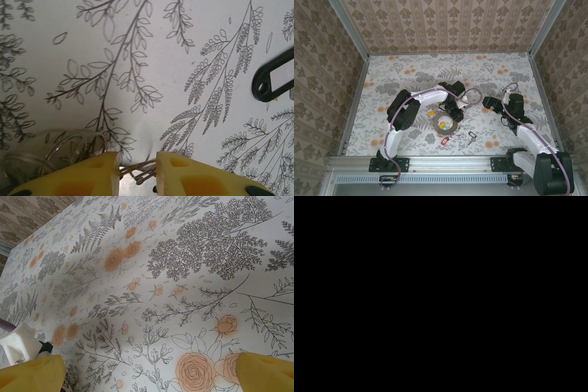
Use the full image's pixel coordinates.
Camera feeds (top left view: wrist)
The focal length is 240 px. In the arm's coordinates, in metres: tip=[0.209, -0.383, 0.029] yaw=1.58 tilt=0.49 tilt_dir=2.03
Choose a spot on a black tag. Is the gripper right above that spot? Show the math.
Black tag: at (284, 73)
Where the gripper would land: (124, 145)
Offset right in the image ≈ 0.100 m
Offset up in the image ≈ 0.020 m
Image right, in the arm's axes = (cos(yaw), sin(yaw)) = (cos(1.58), sin(1.58)) = (-0.009, 1.000)
Image up, in the arm's axes = (-sin(yaw), cos(yaw)) = (-1.000, -0.009)
Move = offset right * image right + offset up * image up = 0.100 * (-0.009, 1.000) + 0.020 * (-1.000, -0.009) = (-0.021, 0.100) m
Target = tip + move = (0.209, -0.383) + (-0.021, 0.100) = (0.188, -0.283) m
Distance to move = sqrt((-0.021)^2 + 0.100^2) = 0.102 m
Lined up (within 0.02 m)? 0.102 >= 0.02, so no
